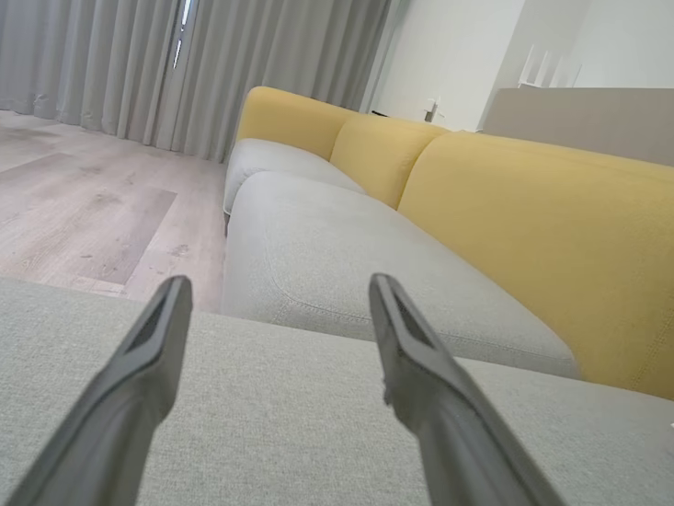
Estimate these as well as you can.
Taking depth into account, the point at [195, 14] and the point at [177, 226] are 2.23 m apart.
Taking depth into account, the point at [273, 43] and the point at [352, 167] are 1.68 m apart.
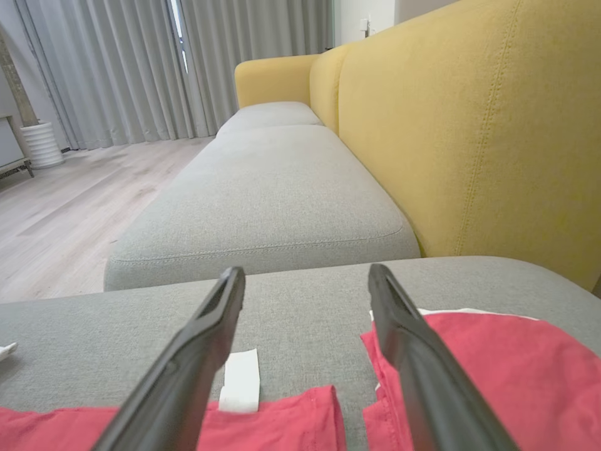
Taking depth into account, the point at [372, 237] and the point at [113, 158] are 3.08 m apart.
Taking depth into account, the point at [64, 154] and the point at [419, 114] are 3.86 m apart.
